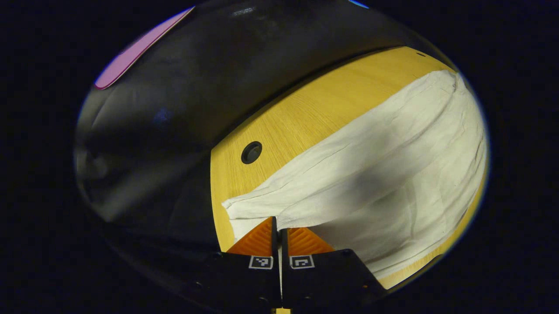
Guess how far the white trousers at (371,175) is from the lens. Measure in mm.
135 millimetres
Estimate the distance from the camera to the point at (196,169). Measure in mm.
396 millimetres
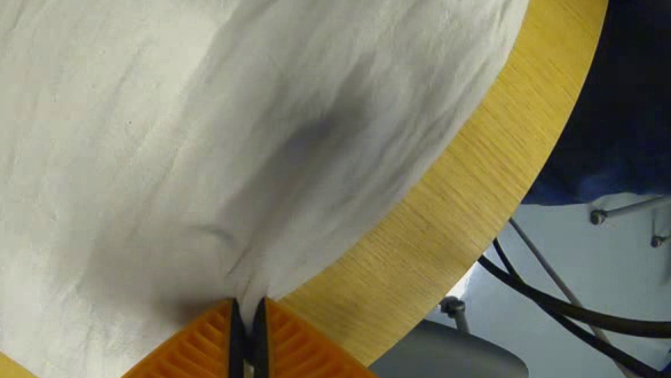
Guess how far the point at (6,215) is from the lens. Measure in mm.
120 millimetres
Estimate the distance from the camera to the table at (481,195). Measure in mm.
148 millimetres
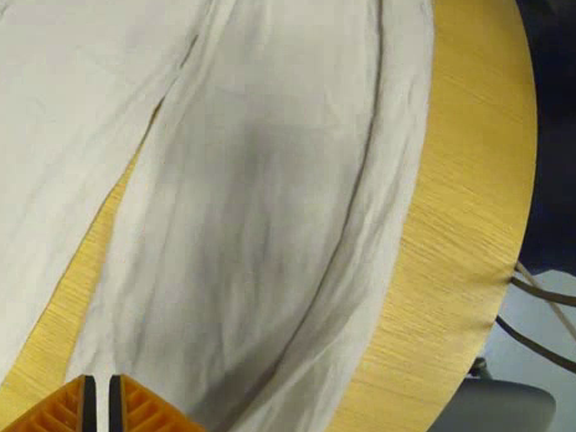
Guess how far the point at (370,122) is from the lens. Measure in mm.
253 millimetres
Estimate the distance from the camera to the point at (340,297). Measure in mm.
233 millimetres
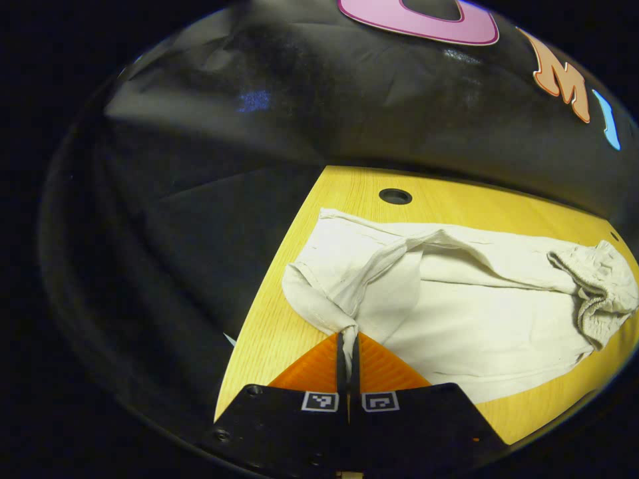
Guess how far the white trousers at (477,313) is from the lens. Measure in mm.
147 millimetres
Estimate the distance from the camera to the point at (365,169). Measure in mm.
414 millimetres
